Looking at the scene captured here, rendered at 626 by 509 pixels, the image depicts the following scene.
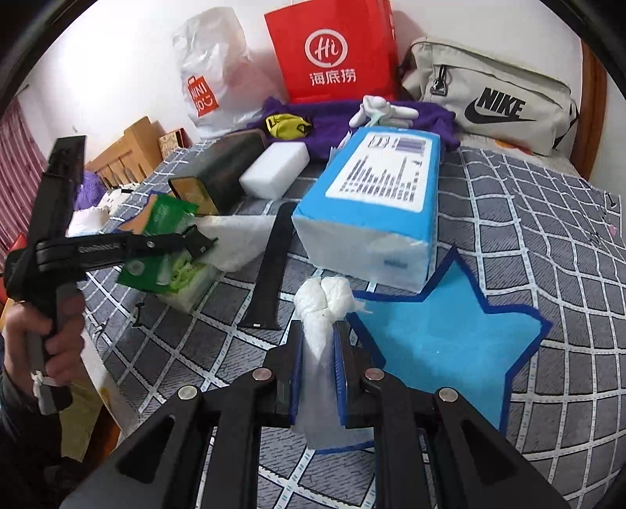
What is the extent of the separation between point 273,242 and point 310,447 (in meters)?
0.168

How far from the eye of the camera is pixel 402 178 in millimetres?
153

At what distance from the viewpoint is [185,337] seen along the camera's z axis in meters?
0.173

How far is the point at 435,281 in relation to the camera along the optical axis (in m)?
0.162

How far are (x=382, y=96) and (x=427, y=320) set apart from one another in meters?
0.421

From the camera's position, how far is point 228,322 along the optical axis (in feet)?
0.570

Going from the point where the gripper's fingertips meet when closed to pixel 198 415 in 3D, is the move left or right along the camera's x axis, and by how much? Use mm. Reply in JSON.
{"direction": "left", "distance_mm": 38}

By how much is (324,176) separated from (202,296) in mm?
142

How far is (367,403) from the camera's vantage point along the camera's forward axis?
6.7cm

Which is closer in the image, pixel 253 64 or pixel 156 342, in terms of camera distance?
pixel 156 342

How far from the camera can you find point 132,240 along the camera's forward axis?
13.9 cm

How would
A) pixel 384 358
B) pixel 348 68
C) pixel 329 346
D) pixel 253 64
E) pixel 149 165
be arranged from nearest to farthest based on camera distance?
pixel 329 346 < pixel 384 358 < pixel 348 68 < pixel 253 64 < pixel 149 165

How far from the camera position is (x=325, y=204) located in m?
0.152

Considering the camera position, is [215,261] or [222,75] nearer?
[215,261]

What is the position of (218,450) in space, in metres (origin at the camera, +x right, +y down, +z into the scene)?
(-0.024, 0.045, 0.043)

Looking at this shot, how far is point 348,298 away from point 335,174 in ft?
0.308

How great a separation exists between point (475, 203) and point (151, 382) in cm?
34.3

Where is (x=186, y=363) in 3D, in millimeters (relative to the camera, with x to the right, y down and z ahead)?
(-103, 75, 158)

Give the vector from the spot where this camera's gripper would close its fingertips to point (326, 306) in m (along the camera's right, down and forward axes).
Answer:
(0.003, -0.015, 0.002)

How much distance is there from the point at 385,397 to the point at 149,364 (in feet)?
0.646

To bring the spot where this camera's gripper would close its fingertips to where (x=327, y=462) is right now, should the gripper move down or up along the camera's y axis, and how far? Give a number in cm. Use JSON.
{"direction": "down", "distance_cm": 7.2}

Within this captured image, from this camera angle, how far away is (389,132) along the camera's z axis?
20.4cm

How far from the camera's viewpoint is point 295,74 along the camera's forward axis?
0.380 meters

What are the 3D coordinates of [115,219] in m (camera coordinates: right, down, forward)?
(-0.407, -0.096, 0.350)

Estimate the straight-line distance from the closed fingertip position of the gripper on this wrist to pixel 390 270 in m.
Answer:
0.063

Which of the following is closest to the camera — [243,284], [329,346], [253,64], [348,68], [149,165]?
[329,346]

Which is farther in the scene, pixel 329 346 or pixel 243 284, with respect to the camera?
pixel 243 284
